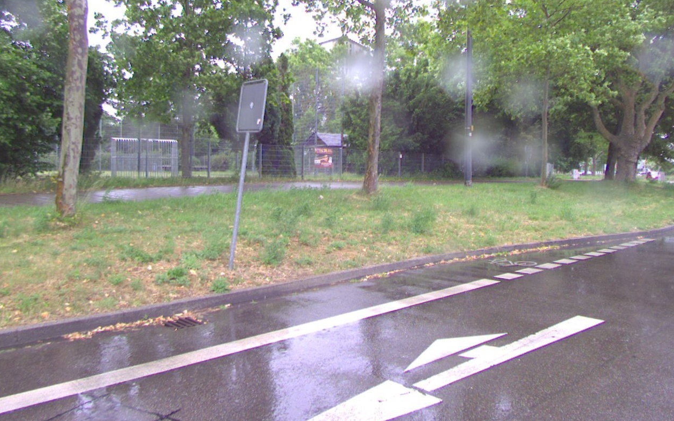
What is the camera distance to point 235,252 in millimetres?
7725

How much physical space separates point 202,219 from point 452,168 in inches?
1010

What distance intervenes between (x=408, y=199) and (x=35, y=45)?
37.0ft

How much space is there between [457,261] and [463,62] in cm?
1762

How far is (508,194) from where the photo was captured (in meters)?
18.2

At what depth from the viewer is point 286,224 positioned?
9.37 m

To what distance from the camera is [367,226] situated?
1049 centimetres

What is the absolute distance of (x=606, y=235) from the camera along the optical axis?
511 inches

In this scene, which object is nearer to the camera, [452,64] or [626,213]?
[626,213]

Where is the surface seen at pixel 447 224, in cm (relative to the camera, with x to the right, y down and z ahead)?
(234, 28, 1160)

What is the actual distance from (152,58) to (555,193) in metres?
15.9

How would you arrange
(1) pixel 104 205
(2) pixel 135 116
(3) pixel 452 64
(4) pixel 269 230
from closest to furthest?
(4) pixel 269 230, (1) pixel 104 205, (2) pixel 135 116, (3) pixel 452 64

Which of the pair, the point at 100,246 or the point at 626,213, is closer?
the point at 100,246

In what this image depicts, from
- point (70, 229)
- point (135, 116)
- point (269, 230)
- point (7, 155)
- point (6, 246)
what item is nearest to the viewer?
point (6, 246)

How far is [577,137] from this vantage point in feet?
171

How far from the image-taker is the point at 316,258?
8.12 meters

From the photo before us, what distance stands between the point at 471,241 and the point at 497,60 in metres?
14.8

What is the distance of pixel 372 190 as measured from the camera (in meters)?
14.7

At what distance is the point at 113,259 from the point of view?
21.6 feet

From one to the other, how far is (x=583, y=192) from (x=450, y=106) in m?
10.0

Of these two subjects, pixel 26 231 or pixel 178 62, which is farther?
pixel 178 62

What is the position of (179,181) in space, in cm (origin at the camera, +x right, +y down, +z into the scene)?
(-540, -94, 1783)

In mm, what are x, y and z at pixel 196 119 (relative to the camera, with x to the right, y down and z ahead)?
(-5741, -3594, 21173)
